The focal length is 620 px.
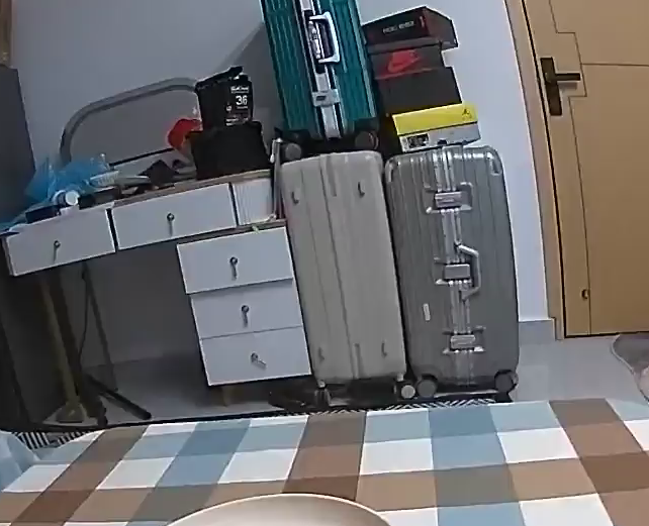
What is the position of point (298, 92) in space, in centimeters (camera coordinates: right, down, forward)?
(-6.7, -52.8, 185.4)

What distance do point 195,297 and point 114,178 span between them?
605 mm

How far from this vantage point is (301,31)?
1812 millimetres

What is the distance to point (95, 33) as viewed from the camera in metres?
2.31

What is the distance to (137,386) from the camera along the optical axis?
92.02 inches

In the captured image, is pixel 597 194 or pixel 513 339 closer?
pixel 513 339

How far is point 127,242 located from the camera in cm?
190.6

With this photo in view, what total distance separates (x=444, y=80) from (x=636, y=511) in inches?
66.56

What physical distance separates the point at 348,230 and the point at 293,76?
50.6cm

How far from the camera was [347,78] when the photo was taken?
1.84m

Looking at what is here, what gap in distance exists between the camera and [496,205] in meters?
1.77

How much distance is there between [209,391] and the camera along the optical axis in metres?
2.17

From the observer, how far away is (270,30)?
183.7 cm

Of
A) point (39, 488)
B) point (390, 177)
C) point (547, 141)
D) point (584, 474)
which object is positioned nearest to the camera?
point (584, 474)

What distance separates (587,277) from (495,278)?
0.73 metres

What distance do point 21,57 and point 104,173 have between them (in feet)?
2.45

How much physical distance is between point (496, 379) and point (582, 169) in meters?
0.95

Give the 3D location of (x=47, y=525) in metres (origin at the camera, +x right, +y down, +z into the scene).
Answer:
(-0.253, 0.230, 0.484)

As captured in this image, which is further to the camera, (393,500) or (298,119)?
(298,119)

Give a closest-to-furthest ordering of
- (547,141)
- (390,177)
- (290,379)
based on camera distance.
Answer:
(390,177) → (290,379) → (547,141)

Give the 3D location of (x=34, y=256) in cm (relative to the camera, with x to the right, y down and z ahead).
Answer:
(-95.6, -5.9, 192.6)

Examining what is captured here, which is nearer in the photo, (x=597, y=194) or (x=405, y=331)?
(x=405, y=331)

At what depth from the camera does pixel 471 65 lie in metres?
2.23
